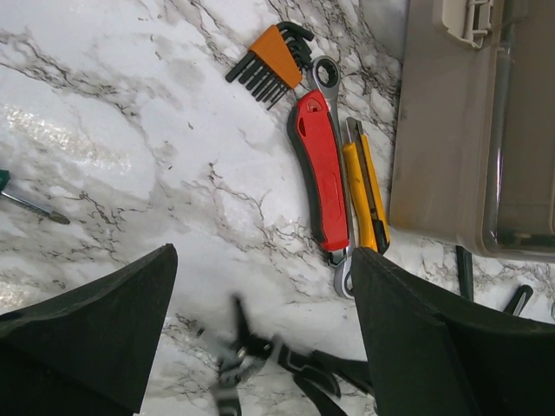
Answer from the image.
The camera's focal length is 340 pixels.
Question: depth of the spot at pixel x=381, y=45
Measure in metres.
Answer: 0.355 m

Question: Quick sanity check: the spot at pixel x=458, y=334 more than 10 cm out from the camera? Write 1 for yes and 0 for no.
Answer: 0

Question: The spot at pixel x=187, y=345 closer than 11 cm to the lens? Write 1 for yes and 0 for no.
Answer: 0

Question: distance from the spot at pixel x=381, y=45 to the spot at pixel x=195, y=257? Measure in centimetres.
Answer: 28.8 cm

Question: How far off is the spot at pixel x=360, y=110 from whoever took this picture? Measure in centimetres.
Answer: 34.3 cm

